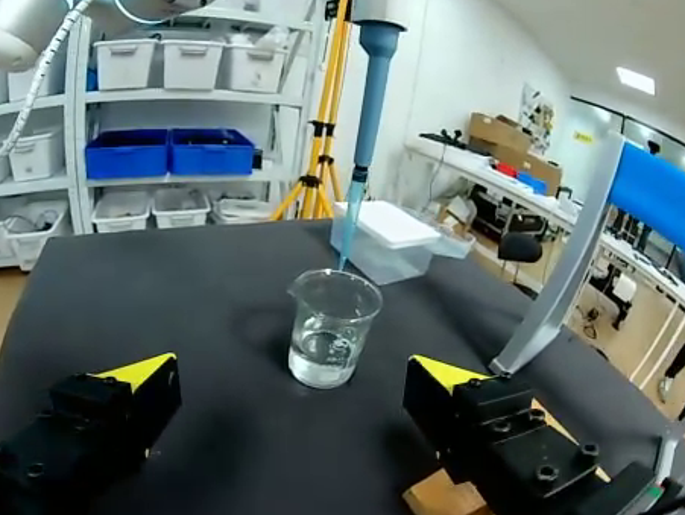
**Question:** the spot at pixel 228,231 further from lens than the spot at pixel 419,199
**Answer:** No

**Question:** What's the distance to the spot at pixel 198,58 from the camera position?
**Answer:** 109.5 cm

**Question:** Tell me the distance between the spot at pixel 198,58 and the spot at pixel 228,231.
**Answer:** 113.4 cm

